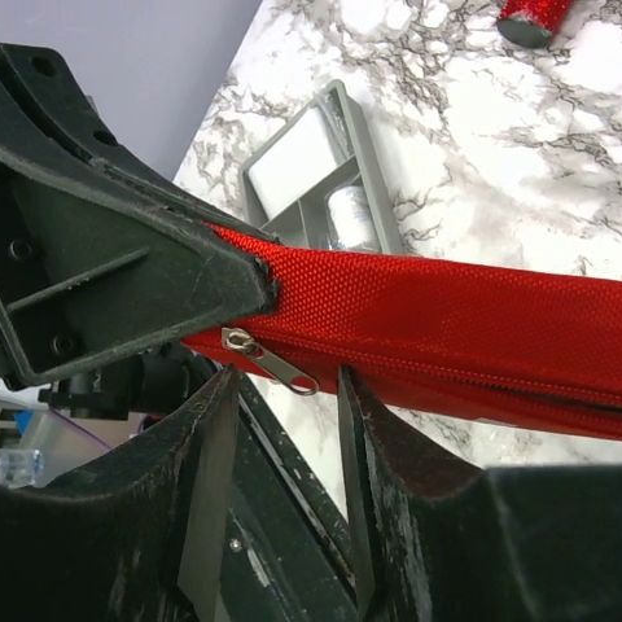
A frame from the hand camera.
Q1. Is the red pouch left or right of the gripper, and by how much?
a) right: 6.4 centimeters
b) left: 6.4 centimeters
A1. a

